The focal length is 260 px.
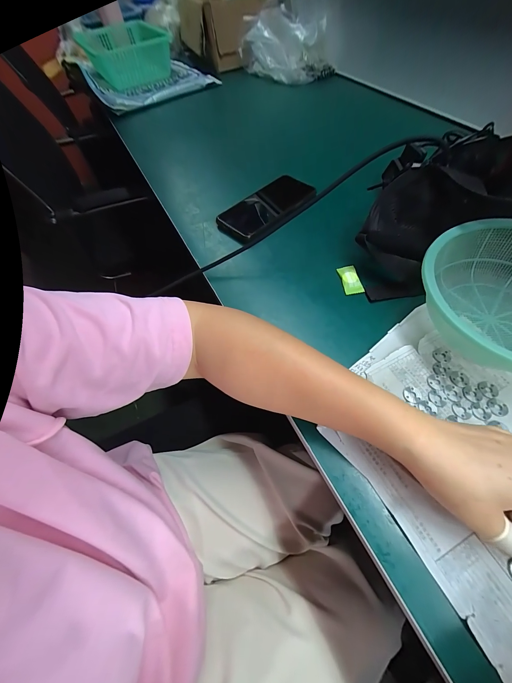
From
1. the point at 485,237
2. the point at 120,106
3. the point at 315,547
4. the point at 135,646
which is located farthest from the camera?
the point at 120,106

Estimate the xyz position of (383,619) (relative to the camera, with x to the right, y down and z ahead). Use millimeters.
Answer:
(167, 364, 347)

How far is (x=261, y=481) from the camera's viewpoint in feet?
1.324

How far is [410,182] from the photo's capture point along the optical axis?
0.320 meters

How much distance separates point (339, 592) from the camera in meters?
0.363

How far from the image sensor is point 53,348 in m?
0.192

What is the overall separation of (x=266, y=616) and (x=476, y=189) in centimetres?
55.6

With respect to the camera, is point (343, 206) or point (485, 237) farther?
point (343, 206)

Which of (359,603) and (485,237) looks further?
(359,603)

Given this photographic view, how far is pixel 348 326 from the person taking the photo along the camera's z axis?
0.321 m

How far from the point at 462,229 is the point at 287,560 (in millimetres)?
524

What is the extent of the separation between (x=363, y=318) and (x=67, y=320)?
0.299 metres

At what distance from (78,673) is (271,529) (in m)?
0.250

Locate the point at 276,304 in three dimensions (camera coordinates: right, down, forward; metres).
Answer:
(0.028, -0.050, 0.361)

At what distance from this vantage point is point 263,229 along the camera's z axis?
382 millimetres

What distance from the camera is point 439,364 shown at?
0.936 ft

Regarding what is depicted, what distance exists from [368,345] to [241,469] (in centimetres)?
27.9

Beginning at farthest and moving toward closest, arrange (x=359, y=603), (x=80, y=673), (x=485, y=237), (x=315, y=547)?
(x=315, y=547)
(x=359, y=603)
(x=485, y=237)
(x=80, y=673)

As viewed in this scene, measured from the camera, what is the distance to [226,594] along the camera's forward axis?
1.214ft

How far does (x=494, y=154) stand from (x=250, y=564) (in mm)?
634

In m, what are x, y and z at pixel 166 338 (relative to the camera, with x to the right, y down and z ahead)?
(-0.082, -0.003, 0.242)

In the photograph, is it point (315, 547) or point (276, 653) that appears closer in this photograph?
point (276, 653)

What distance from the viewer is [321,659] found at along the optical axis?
0.309 meters
